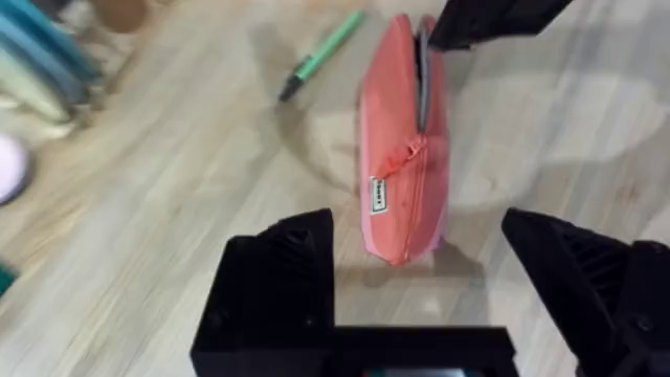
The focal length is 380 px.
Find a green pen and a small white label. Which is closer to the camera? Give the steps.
Green pen: at (312, 62), depth ≈ 42.1 cm
Small white label: at (378, 184), depth ≈ 34.3 cm
Comparison: 34.3 < 42.1
Closer to the camera: small white label
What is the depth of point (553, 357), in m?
0.34
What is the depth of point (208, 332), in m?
0.12
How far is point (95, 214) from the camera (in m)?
0.39
